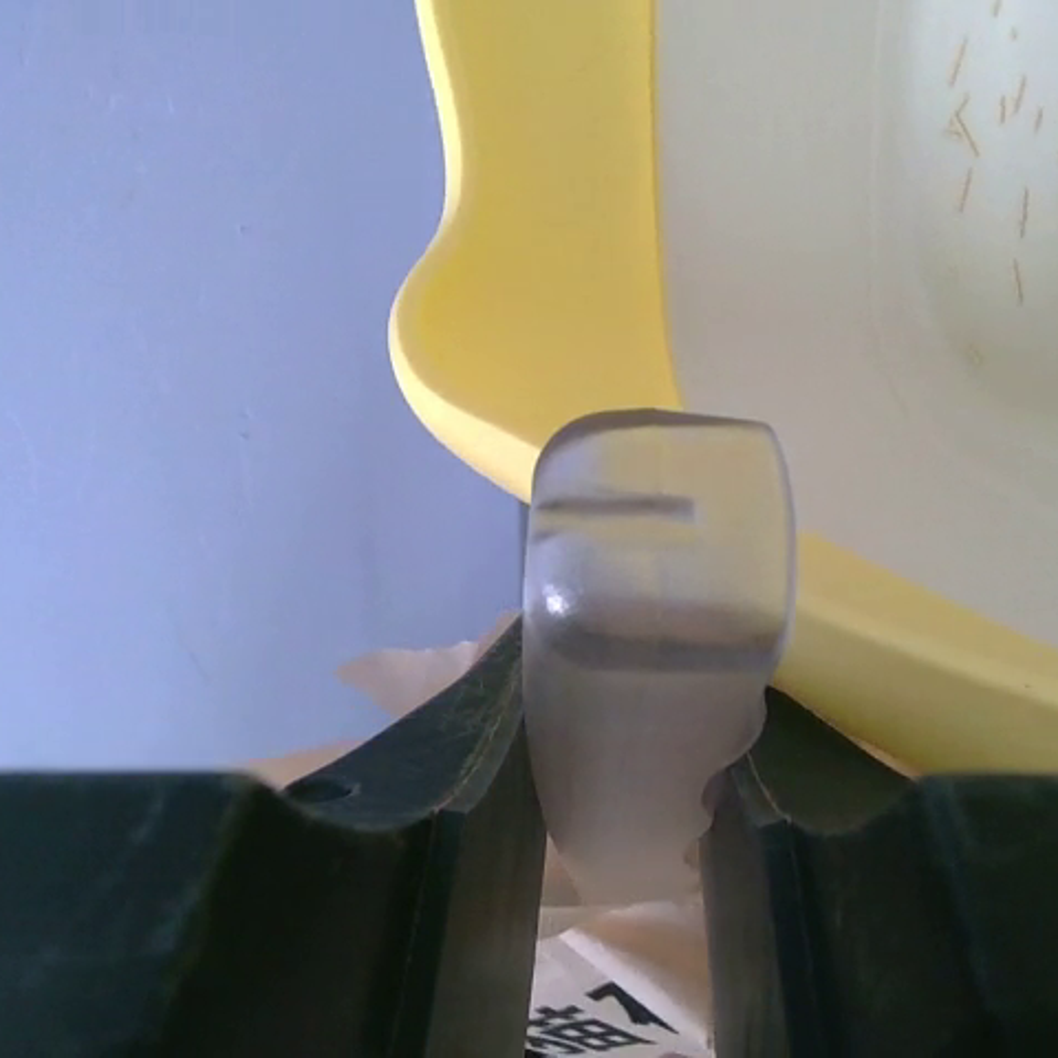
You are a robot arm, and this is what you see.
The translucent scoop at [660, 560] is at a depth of 8.7 cm.
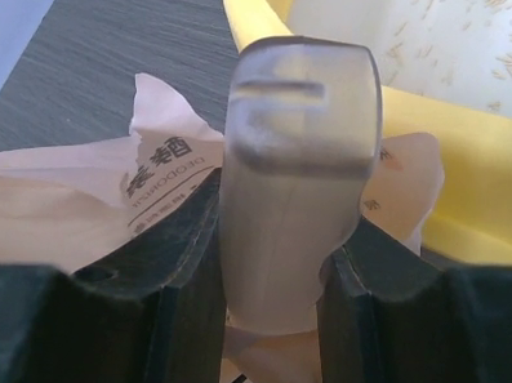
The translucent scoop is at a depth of 8.9 cm.
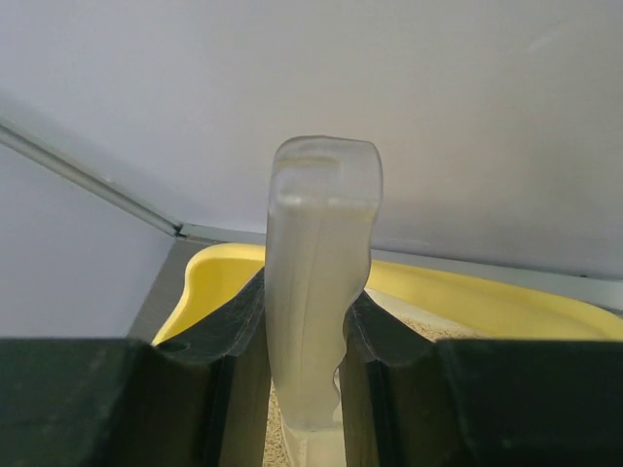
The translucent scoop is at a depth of 9.6 cm.
